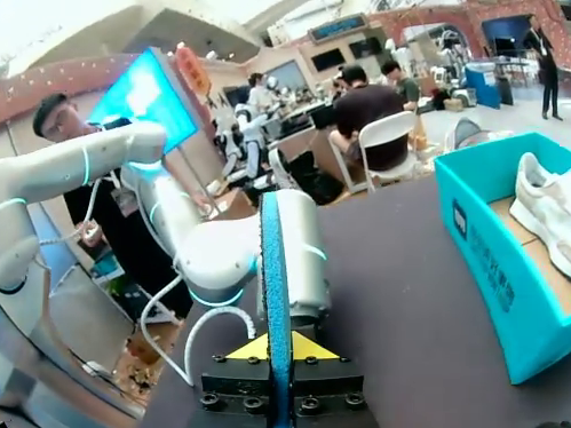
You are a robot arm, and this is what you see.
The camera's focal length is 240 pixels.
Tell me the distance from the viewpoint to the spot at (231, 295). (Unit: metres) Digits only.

0.340

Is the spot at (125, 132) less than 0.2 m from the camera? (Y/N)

N

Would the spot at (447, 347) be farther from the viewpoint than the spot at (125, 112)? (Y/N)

N

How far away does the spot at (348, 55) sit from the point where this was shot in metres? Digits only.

5.249

